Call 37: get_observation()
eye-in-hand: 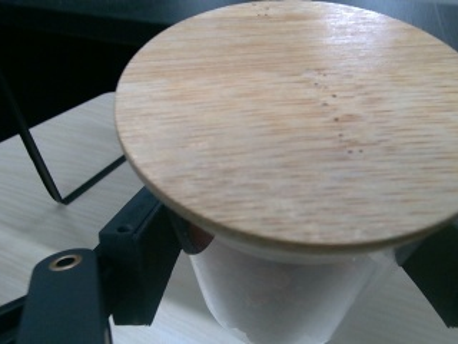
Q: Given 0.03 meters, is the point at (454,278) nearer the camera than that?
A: no
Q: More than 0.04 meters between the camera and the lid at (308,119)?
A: yes
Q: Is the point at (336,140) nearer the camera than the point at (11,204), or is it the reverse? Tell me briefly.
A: It's the point at (336,140).
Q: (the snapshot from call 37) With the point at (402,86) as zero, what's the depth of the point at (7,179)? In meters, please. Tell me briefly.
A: Roughly 0.416 meters farther from the camera.
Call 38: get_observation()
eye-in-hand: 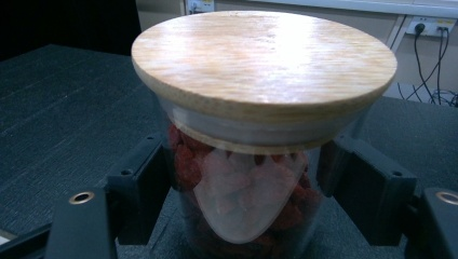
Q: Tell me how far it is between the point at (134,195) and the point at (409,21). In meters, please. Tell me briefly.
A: Straight line: 1.650 meters.
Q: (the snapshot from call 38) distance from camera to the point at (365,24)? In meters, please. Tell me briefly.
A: I'd say 1.332 meters.
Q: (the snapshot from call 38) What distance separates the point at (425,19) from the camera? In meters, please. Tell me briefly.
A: 1.214 meters.
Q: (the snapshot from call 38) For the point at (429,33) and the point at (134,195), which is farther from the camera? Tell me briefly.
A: Probably the point at (429,33).
